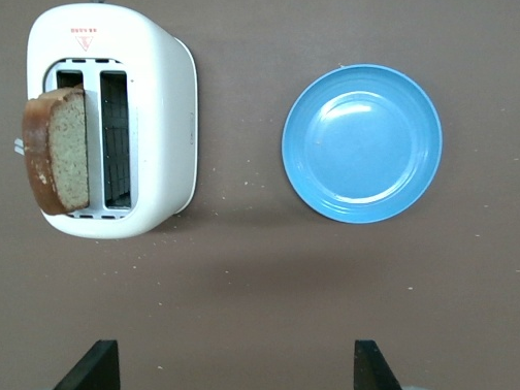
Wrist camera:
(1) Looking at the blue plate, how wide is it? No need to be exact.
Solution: 20 centimetres
